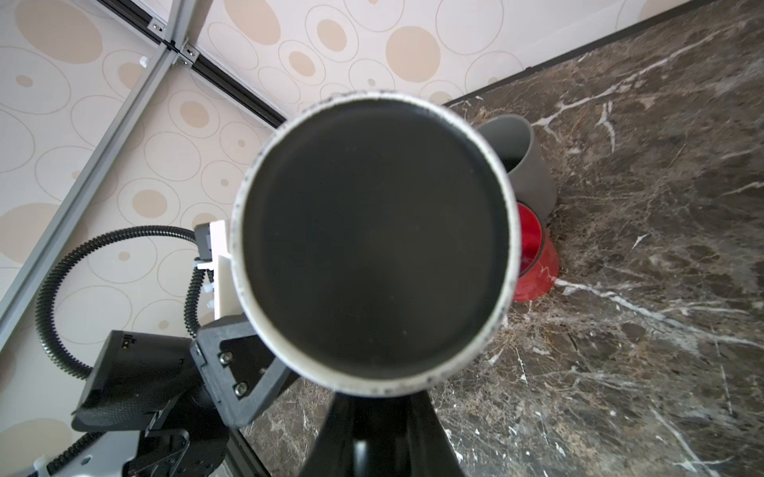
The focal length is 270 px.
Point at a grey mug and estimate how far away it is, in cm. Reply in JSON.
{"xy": [507, 131], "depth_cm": 29.4}
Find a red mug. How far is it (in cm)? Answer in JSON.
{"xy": [539, 259], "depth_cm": 24.3}
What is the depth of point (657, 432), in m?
0.21
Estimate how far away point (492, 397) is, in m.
0.30
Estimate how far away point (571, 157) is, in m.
0.34
